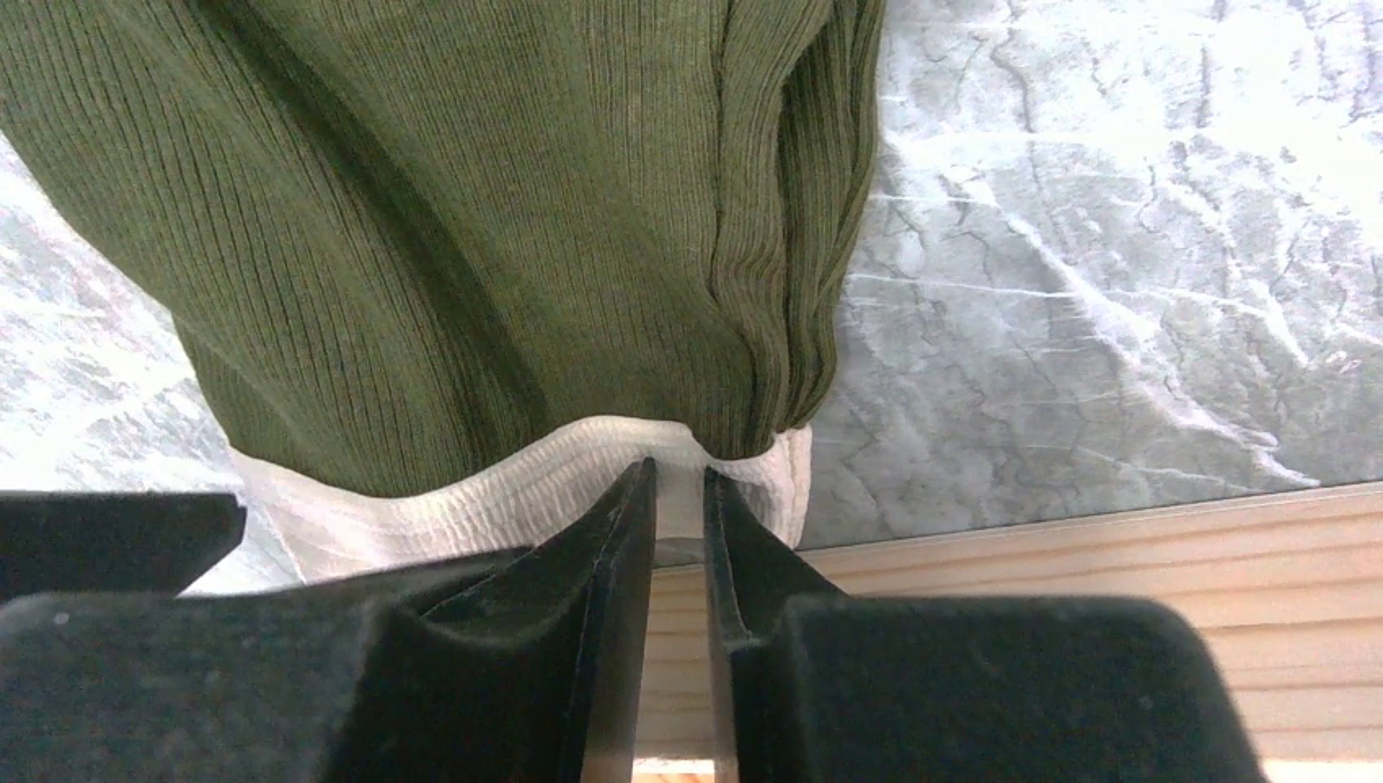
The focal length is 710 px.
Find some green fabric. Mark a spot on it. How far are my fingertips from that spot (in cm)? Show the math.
Where the fingertips would meet: at (676, 477), depth ≈ 14.9 cm
Green fabric: at (477, 216), depth ≈ 11.3 cm
Ahead = object depth - fingertip depth = 11.3 - 14.9 = -3.6 cm
Right of the fingertips ≈ -3.1 cm
Down from the fingertips ≈ -4.6 cm
Total distance = sqrt(ahead^2 + right^2 + down^2) = sqrt((-3.6)^2 + (-3.1)^2 + (-4.6)^2) = 6.6 cm
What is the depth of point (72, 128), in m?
0.10
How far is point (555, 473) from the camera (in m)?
0.14
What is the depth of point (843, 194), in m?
0.11
